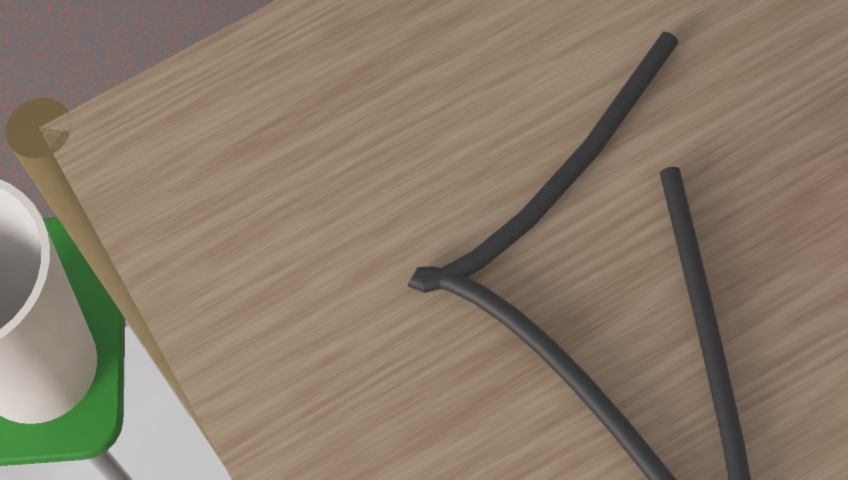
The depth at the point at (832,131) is 512 millimetres.
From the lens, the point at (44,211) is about 1941 millimetres away.
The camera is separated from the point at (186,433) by 983 millimetres.
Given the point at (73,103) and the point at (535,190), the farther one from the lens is the point at (73,103).
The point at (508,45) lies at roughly 532 millimetres from the camera.
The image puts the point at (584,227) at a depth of 507 millimetres.
